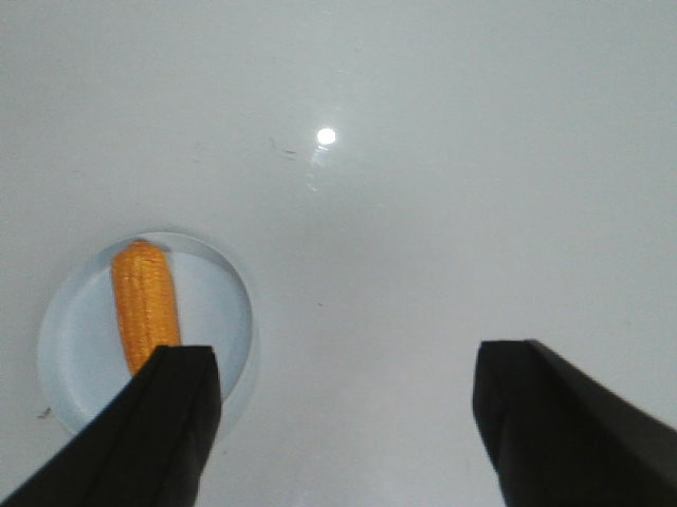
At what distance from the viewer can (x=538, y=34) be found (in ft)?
1.83

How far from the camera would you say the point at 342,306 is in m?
0.47

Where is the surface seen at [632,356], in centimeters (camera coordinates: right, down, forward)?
(25.7, 10.0, 45.5)

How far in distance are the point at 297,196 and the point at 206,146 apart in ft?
0.35

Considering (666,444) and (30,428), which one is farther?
(30,428)

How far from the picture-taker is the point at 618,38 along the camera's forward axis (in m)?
0.56

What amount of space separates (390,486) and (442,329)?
0.14m

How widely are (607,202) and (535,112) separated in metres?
0.11

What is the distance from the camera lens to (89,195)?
510mm

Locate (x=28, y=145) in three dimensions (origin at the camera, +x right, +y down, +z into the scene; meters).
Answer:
(-0.308, -0.097, 0.528)

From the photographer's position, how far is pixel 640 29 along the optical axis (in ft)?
1.83

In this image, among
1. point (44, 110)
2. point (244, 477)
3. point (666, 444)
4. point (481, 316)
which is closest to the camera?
point (666, 444)

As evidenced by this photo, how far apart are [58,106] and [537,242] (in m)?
0.50

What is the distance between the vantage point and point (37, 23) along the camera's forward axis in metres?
0.57

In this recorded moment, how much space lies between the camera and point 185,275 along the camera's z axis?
483mm

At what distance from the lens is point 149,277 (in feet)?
1.45

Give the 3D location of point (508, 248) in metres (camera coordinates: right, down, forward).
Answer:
(0.161, 0.007, 0.486)

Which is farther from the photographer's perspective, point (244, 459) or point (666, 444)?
point (244, 459)

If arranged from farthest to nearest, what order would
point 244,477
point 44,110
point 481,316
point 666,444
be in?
point 44,110
point 481,316
point 244,477
point 666,444

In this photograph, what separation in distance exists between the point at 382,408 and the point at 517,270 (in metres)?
0.17

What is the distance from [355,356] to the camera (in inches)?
18.09

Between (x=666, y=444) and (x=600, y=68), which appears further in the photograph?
(x=600, y=68)

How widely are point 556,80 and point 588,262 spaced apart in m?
0.19
